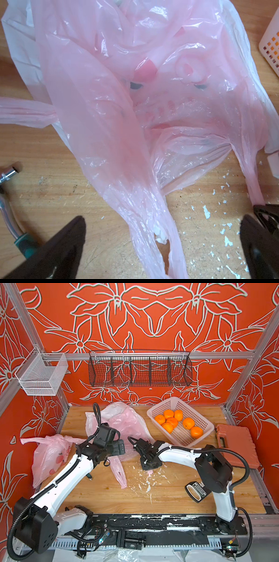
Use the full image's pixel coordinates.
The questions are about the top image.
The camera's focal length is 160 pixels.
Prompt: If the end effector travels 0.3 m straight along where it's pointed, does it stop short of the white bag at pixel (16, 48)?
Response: no

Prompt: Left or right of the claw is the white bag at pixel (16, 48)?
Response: left

